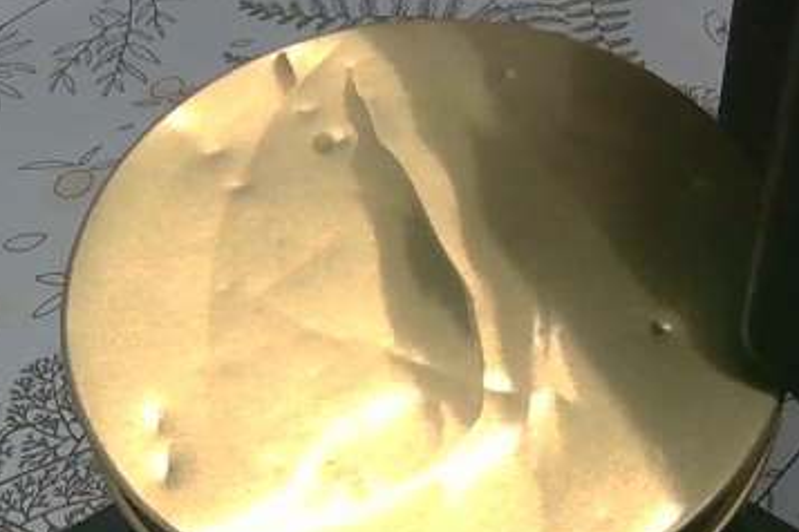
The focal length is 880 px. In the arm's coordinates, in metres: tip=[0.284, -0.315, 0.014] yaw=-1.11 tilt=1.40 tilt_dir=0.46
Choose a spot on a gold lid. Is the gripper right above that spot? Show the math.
Gold lid: pixel (408, 361)
Spot straight below the gripper: (440, 496)
Error right in the image ~ -0.004 m
Error up in the image ~ -0.012 m (as if seen from straight overhead; perspective puts the point's pixel above the landing spot)
Image right, in the arm's axes = (cos(yaw), sin(yaw)) = (cos(-1.11), sin(-1.11)) = (0.445, -0.896)
Image up, in the arm's axes = (-sin(yaw), cos(yaw)) = (0.896, 0.445)
Move = error right * image right + error up * image up = -0.004 * (0.445, -0.896) + (-0.012) * (0.896, 0.445) = (-0.013, -0.002) m
Target = tip + move = (0.284, -0.315) + (-0.013, -0.002) = (0.271, -0.317) m
Length of the move = sqrt((-0.013)**2 + (-0.002)**2) = 0.013 m
Lined up (within 0.02 m)? 0.013 < 0.02, so yes
